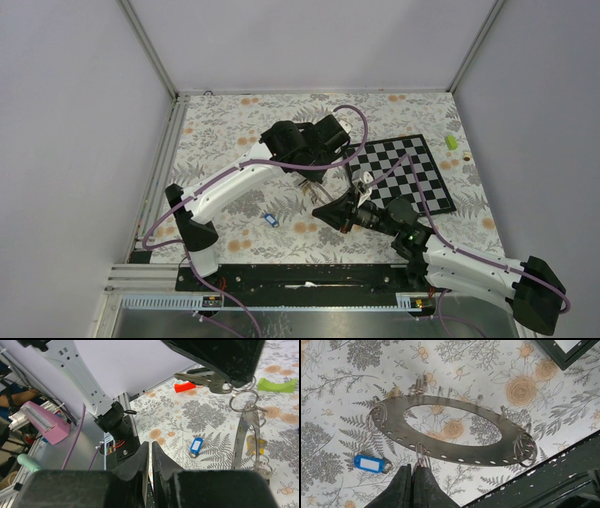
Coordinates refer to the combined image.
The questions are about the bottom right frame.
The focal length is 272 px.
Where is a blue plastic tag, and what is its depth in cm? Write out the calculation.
Location: (370, 464)
Opposite edges: (353, 460), (385, 467)
Apparent size = sqrt((385 - 353)^2 + (467 - 460)^2) = 33 px
True size ≈ 5.1 cm
Depth = focal length * true size / apparent size = 272 * 5.1 / 33 = 42.0 cm
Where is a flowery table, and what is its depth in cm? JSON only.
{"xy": [309, 407], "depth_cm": 40.3}
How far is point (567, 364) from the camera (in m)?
0.33
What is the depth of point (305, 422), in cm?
41.1
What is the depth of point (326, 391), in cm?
39.3
